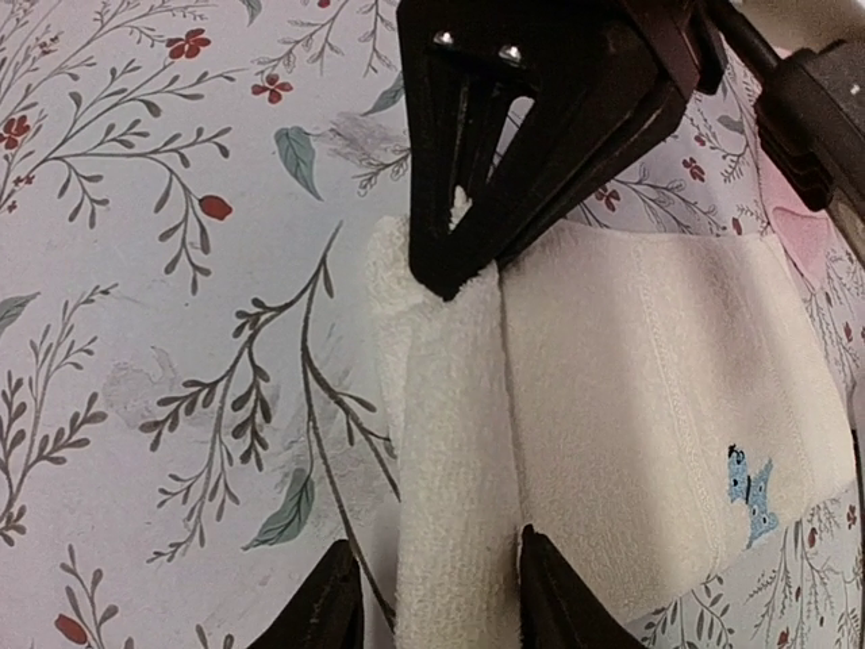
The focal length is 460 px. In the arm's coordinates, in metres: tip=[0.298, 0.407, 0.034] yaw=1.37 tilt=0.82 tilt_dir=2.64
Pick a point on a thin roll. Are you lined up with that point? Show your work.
Thin roll: pixel (453, 446)
Where the gripper would land, going straight down: (440, 557)
Error right in the picture: about 0.003 m
Error up in the picture: about 0.025 m
Picture right, in the arm's axes = (cos(yaw), sin(yaw)) = (cos(1.37), sin(1.37)) = (0.199, 0.980)
Picture up, in the arm's axes = (-sin(yaw), cos(yaw)) = (-0.980, 0.199)
Move = error right * picture right + error up * picture up = 0.003 * (0.199, 0.980) + 0.025 * (-0.980, 0.199) = (-0.024, 0.008) m
Target = tip + move = (0.298, 0.407) + (-0.024, 0.008) = (0.274, 0.415) m
Distance to move = sqrt((-0.024)^2 + 0.008^2) = 0.025 m
Lined up (within 0.02 m)? 0.025 >= 0.02, so no
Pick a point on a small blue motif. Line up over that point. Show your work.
Small blue motif: pixel (748, 488)
Where the gripper would land, going straight down: (440, 557)
Error right in the picture: about 0.132 m
Error up in the picture: about 0.002 m
Picture right, in the arm's axes = (cos(yaw), sin(yaw)) = (cos(1.37), sin(1.37)) = (0.199, 0.980)
Picture up, in the arm's axes = (-sin(yaw), cos(yaw)) = (-0.980, 0.199)
Move = error right * picture right + error up * picture up = 0.132 * (0.199, 0.980) + 0.002 * (-0.980, 0.199) = (0.024, 0.130) m
Target = tip + move = (0.298, 0.407) + (0.024, 0.130) = (0.322, 0.537) m
Distance to move = sqrt(0.024^2 + 0.130^2) = 0.132 m
Lined up already (within 0.02 m)? 0.132 >= 0.02, so no
